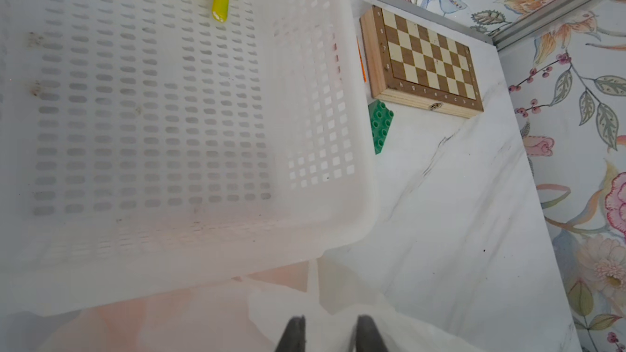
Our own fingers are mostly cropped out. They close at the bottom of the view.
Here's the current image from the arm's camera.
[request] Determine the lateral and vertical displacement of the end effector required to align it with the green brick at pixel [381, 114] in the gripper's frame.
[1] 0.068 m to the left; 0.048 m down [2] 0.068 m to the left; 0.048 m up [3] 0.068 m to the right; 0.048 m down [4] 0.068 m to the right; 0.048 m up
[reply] [3] 0.068 m to the right; 0.048 m down
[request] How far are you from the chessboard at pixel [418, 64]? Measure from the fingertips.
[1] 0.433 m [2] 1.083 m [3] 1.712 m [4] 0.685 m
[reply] [1] 0.433 m
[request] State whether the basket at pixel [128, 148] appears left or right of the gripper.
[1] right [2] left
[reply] [2] left
